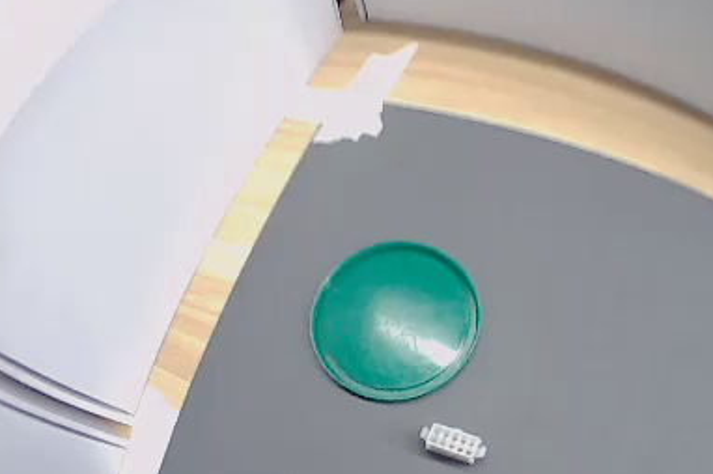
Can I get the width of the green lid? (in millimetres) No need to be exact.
88
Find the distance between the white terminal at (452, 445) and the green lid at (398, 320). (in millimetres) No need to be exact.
75
